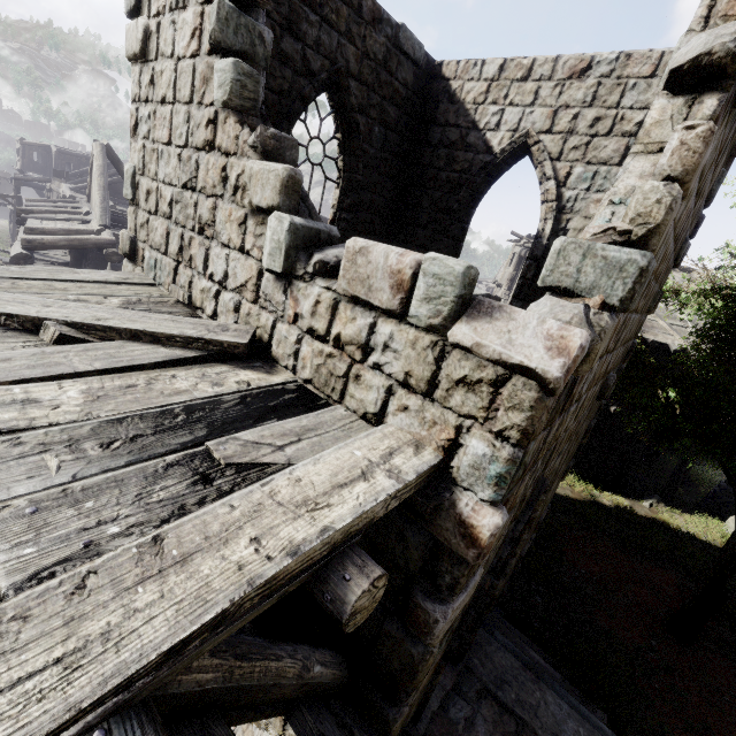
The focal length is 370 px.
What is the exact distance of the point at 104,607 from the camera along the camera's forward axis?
120 centimetres

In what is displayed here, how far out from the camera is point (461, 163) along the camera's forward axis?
775cm

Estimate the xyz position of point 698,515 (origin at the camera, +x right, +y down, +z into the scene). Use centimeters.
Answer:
(1320, 590, 1470)

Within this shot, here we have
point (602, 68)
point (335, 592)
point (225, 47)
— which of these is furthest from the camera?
point (602, 68)

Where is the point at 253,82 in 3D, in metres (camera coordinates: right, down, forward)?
(-1.05, -2.63, 3.39)

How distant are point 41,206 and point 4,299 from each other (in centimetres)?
2067

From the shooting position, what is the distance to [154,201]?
4.65 m

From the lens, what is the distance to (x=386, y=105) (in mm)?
7363

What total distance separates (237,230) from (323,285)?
1.30 metres

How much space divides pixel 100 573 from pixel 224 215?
3.32m

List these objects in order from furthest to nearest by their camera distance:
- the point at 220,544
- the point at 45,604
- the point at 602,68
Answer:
the point at 602,68
the point at 220,544
the point at 45,604

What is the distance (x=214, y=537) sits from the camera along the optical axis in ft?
4.96

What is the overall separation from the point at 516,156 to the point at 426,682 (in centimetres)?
834

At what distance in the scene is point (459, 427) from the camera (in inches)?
90.6

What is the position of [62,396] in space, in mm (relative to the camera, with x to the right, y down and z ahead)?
(-1821, 168, 2195)

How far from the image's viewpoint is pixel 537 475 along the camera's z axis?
133 inches

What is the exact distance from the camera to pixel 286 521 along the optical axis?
166cm

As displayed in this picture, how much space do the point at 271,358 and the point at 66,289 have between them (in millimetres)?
2496

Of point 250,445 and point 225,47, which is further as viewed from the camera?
point 225,47

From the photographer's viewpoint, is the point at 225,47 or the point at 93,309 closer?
the point at 93,309

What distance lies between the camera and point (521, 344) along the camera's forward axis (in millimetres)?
2037

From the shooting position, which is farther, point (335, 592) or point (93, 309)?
point (93, 309)

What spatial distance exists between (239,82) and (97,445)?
329 cm
